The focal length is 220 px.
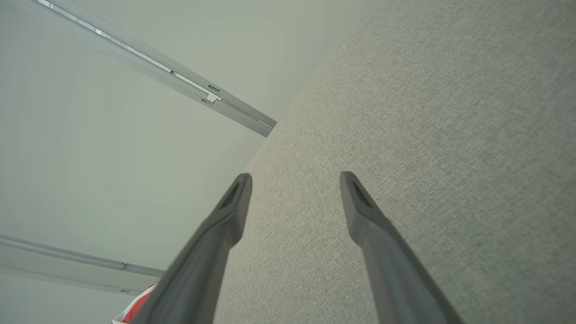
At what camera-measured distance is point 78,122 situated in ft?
2.22

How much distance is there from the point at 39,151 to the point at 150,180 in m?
0.35

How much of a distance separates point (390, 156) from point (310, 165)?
10.4cm

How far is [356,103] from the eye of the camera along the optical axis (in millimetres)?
249

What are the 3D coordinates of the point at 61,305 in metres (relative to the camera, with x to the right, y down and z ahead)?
(-0.927, 0.590, 0.849)

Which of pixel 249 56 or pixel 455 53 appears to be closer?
pixel 455 53

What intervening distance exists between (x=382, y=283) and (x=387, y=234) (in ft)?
0.05

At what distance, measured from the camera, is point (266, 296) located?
0.24 m

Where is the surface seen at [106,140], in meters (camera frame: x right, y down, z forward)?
(-0.605, -0.071, 0.725)

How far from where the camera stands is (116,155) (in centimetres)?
76.0

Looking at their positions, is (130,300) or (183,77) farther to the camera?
(130,300)

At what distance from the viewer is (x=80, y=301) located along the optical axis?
0.90 m

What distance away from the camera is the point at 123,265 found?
107.9 cm

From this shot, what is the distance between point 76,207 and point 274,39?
3.239ft

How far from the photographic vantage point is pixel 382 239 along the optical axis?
0.07 m

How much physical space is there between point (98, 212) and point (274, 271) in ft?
3.27

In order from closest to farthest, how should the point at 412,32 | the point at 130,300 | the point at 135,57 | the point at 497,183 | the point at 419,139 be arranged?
the point at 497,183 < the point at 419,139 < the point at 412,32 < the point at 135,57 < the point at 130,300

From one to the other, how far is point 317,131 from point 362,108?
0.07 metres

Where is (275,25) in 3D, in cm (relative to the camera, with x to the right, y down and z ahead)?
(-3.6, -38.8, 62.8)

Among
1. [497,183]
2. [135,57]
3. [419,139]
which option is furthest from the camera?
[135,57]

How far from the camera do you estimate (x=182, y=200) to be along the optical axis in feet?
3.01

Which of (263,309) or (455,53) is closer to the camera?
(455,53)

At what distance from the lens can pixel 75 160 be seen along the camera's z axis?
744mm
